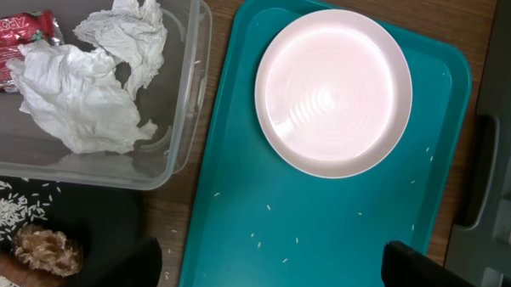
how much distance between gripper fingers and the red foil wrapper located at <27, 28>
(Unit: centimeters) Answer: Close to 29.6 centimeters.
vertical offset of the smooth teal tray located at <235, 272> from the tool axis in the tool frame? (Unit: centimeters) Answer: Move 20.2 centimeters down.
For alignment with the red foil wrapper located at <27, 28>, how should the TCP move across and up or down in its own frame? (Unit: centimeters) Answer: Move 21.5 centimeters left and 6.5 centimeters up.
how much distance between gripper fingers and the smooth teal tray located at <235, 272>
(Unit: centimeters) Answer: Close to 26.3 centimeters.
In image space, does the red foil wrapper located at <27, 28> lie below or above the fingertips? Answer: The red foil wrapper located at <27, 28> appears above the fingertips in the picture.
